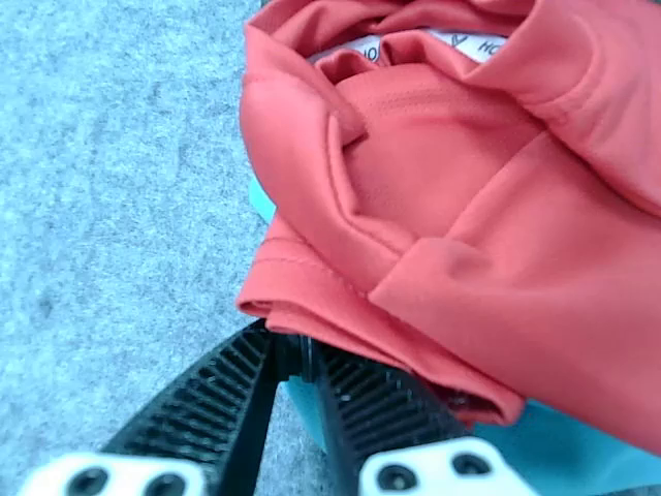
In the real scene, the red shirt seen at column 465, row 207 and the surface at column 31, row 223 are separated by 6.0 inches, point to point.
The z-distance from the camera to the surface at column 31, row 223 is 6.7 inches.
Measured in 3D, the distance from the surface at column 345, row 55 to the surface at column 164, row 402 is 4.2 inches.
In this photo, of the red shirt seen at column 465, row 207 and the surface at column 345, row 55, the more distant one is the surface at column 345, row 55.
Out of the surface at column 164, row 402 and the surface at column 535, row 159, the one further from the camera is the surface at column 535, row 159.
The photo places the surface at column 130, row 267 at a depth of 6.4 inches.
